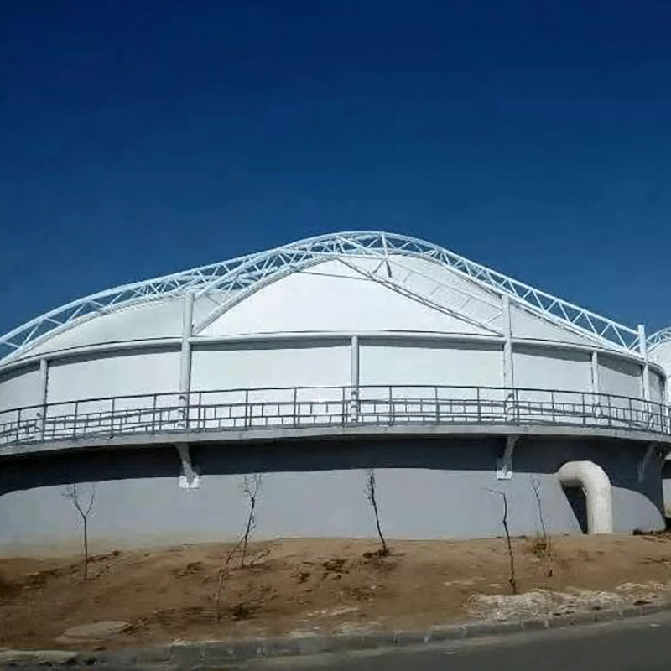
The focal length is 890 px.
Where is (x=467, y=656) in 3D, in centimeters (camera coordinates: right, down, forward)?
(164, 397, 1102)

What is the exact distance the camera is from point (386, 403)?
83.6ft

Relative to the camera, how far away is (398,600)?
15.4 metres

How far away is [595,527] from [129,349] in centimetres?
1496

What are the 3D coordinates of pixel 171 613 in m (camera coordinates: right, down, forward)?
(-2.78, 4.72, 15.09)

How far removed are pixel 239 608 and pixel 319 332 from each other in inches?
485

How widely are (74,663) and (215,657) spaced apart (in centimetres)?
175

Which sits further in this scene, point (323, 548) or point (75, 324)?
point (75, 324)

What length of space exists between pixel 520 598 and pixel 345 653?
4922 mm

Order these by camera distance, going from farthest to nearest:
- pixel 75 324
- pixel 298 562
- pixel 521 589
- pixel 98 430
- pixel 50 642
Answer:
pixel 75 324 > pixel 98 430 > pixel 298 562 > pixel 521 589 > pixel 50 642

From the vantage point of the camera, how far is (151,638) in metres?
12.8

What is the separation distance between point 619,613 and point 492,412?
42.0ft

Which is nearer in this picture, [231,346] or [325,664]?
[325,664]

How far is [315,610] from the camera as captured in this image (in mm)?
14812

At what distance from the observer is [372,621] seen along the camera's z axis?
13.6 meters

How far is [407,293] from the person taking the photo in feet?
97.5

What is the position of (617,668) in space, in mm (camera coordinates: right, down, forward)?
(3132, 3690, 9875)

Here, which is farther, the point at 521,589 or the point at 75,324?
the point at 75,324

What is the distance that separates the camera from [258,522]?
24.2 metres

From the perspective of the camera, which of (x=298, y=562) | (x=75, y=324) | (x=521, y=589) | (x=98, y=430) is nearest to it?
(x=521, y=589)

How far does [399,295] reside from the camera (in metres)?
29.7

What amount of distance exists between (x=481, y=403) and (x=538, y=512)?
354 centimetres

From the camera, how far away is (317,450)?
24531mm
